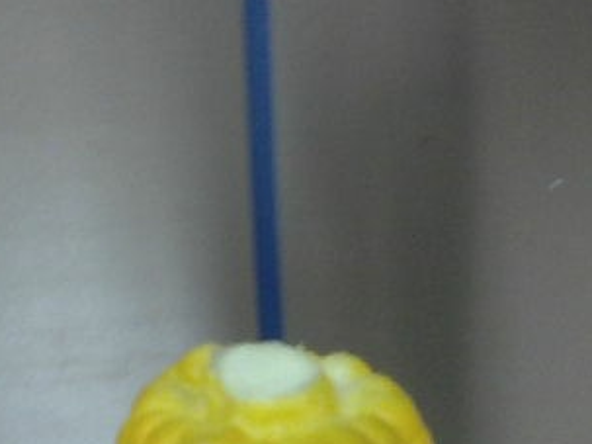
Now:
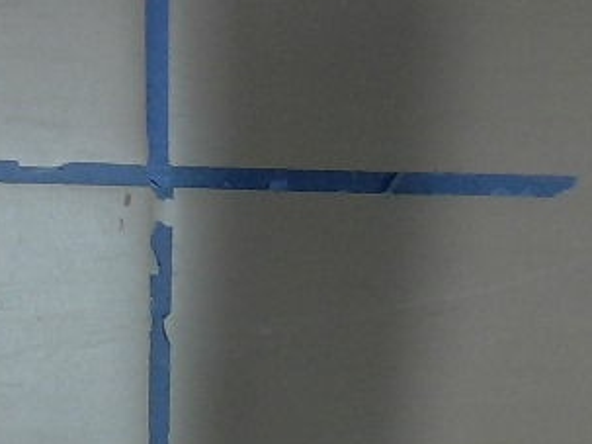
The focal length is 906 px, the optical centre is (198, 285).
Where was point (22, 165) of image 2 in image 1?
out of view
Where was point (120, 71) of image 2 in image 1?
hidden
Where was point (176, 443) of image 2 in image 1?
out of view
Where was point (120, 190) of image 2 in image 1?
out of view
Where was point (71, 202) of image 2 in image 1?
out of view
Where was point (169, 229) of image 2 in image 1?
out of view
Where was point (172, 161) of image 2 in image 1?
out of view
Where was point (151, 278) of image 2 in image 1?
out of view
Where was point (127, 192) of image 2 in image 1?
out of view
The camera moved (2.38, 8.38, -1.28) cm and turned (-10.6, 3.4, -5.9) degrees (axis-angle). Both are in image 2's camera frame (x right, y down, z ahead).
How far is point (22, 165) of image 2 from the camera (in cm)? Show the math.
Match in image 1: out of view, so can't triangulate
Estimated depth ≈ 40.2 cm
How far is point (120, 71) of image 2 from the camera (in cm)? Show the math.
Match in image 1: hidden, so can't triangulate
Estimated depth ≈ 38.8 cm
